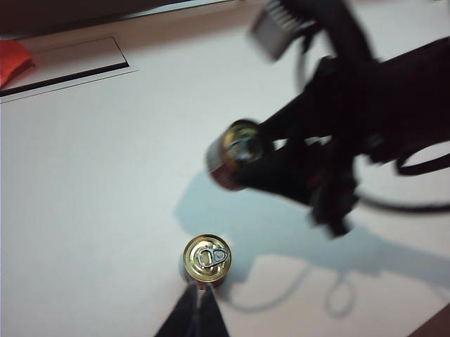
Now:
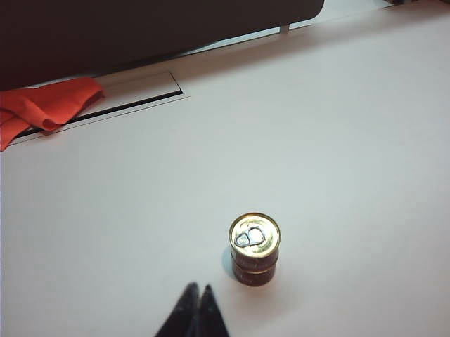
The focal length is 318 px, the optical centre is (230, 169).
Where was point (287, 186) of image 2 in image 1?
hidden
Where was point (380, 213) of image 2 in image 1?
hidden
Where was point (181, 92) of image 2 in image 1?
[127, 64]
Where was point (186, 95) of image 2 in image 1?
[133, 68]
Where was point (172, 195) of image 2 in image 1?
[121, 189]
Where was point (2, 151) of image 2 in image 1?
out of view
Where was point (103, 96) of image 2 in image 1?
[34, 65]
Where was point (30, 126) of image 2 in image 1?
out of view
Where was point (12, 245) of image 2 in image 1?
out of view
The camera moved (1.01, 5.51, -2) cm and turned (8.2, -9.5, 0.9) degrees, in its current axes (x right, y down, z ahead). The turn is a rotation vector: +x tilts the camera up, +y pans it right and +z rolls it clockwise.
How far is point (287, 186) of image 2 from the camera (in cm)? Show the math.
In image 1: hidden, so can't triangulate
Depth ≈ 47.2 cm
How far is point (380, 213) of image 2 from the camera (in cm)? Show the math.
In image 1: hidden, so can't triangulate
Depth ≈ 43.5 cm
